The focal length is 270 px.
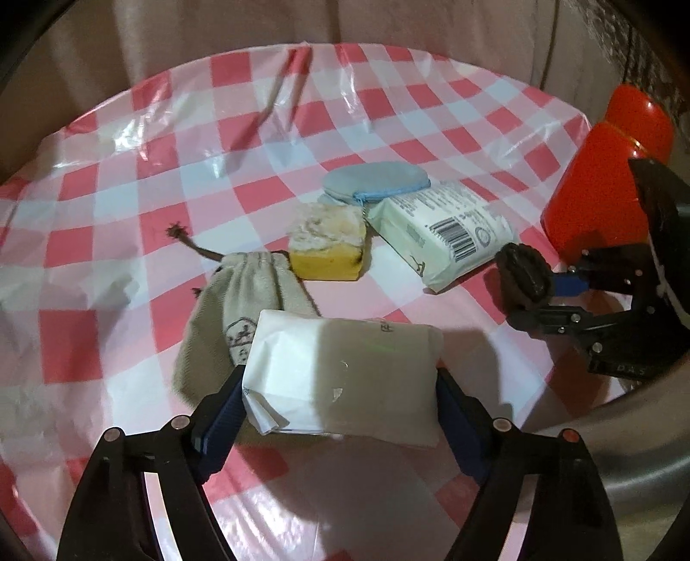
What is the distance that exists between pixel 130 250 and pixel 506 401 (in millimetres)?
333

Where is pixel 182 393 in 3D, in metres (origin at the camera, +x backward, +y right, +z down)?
(-0.098, -0.070, 0.042)

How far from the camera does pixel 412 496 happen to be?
0.11 meters

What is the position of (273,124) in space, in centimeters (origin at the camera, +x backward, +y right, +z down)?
(-28.8, -8.7, -22.7)

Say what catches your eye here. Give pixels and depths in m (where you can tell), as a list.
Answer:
- drawstring bag [242,297]: 0.158 m
- red container [599,190]

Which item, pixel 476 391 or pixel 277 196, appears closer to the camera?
pixel 476 391

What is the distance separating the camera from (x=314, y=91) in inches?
11.68

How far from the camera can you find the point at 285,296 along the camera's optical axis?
0.17 m

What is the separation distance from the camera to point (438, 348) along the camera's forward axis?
0.10 meters

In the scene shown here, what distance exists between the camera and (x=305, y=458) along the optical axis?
12.3cm

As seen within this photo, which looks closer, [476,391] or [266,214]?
[476,391]

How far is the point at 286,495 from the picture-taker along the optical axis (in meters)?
0.11

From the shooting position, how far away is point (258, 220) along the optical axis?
236 millimetres

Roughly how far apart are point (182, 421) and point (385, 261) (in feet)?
0.57

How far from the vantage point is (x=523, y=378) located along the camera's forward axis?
0.14 m

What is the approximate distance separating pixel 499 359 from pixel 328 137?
332 mm

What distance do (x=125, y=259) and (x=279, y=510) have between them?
0.786ft
